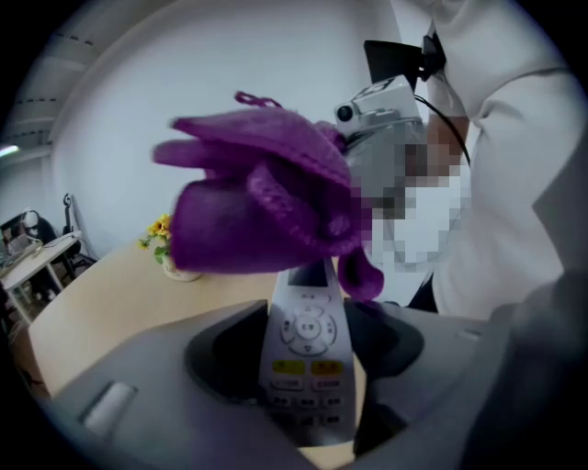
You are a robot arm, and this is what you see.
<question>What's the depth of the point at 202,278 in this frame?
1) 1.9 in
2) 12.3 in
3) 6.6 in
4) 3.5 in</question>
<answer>2</answer>
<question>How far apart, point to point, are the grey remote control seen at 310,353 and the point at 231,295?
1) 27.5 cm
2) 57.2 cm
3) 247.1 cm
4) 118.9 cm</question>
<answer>1</answer>
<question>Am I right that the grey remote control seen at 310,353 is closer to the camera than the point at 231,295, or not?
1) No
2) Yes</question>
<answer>2</answer>
